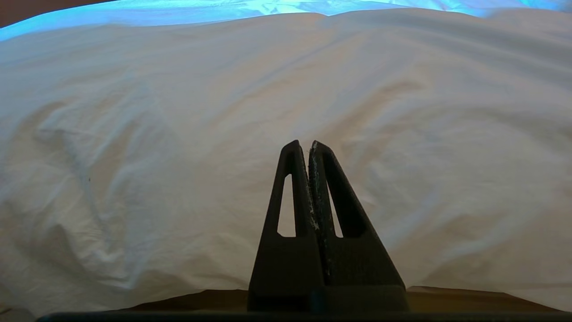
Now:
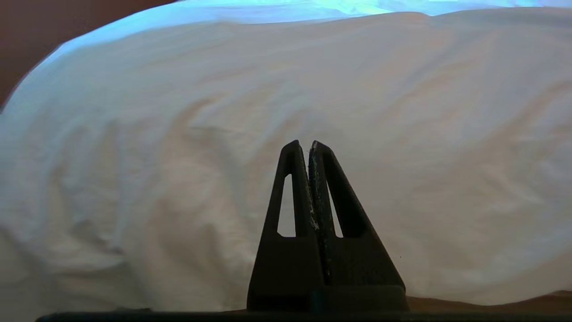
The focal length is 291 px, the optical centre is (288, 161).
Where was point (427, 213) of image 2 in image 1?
[255, 214]
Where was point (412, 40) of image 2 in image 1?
[283, 41]
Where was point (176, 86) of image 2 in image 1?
[34, 89]
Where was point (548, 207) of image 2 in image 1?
[376, 207]
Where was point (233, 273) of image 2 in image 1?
[92, 273]
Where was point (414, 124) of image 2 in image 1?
[248, 125]
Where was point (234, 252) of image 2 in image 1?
[88, 252]
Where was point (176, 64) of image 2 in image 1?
[41, 67]
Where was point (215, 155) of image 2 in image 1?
[64, 157]
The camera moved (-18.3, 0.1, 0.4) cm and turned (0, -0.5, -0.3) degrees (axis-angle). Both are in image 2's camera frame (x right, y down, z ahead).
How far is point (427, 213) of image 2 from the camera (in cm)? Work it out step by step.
Match in image 1: (255, 214)
Lens distortion: small
With the camera's turn undone = (255, 214) rotated by (0, 0.5, 0.3) degrees = (257, 214)
Parallax in x = 257 − 427 = -170 px
Pixels from centre = 257 − 288 = -31 px
Depth = (focal length × move right − pixels from centre × move ahead) / parallax = (291 × (-18.3) − (-31) × 0.4) / (-170) = (-5325.3 − (-12.4)) / (-170) = -5312.9 / (-170) = 31.3 cm
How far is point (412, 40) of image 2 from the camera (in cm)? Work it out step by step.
Match in image 1: (283, 41)
Lens distortion: small
With the camera's turn undone = (283, 41) rotated by (0, 0.5, 0.3) degrees = (286, 41)
Parallax in x = 286 − 412 = -126 px
Pixels from centre = 286 − 288 = -2 px
Depth = (focal length × move right − pixels from centre × move ahead) / parallax = (291 × (-18.3) − (-2) × 0.4) / (-126) = (-5325.3 − (-0.8)) / (-126) = -5324.5 / (-126) = 42.3 cm
